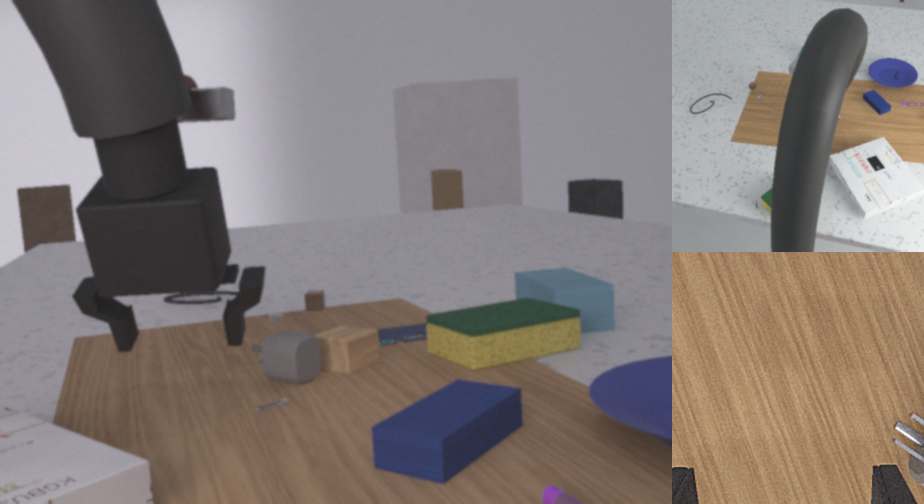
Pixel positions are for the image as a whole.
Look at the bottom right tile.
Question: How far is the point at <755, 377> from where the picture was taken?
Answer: Approximately 18.3 cm

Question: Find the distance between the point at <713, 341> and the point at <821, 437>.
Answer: Approximately 6.9 cm

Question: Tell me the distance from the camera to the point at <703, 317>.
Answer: Approximately 18.3 cm

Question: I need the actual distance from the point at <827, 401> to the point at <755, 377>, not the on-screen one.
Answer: Approximately 3.6 cm

